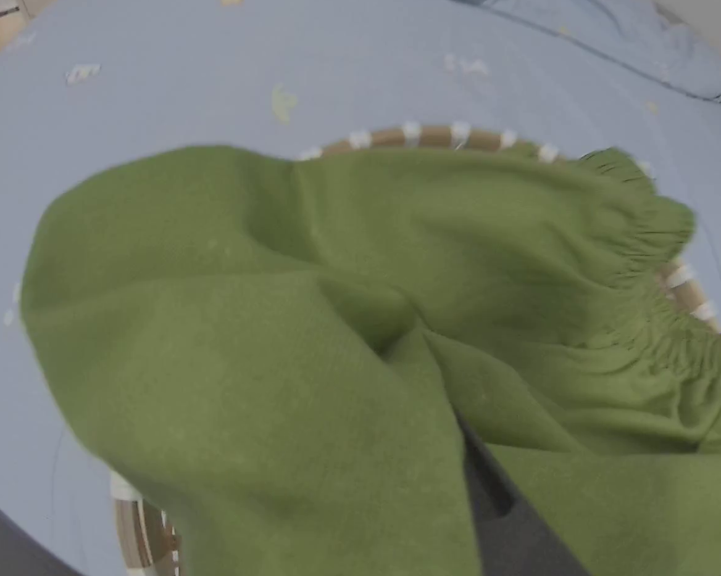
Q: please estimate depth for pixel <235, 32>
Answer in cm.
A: I'd say 25.8cm.
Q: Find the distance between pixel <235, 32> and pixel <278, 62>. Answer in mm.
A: My estimate is 81mm.
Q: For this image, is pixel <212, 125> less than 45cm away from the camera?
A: Yes
